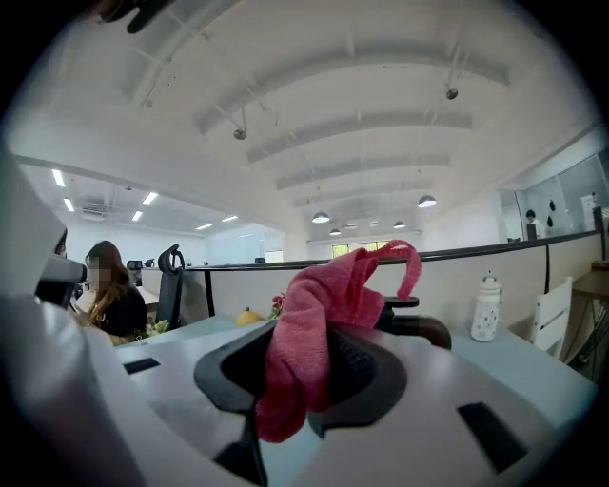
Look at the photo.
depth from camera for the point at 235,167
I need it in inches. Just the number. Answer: 114.2
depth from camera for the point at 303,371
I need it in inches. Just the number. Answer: 2.7
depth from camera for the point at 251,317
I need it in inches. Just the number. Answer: 20.1
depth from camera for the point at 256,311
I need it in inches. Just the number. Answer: 23.2
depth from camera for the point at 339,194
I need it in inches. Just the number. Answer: 194.3
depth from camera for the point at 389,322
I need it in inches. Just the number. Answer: 5.3
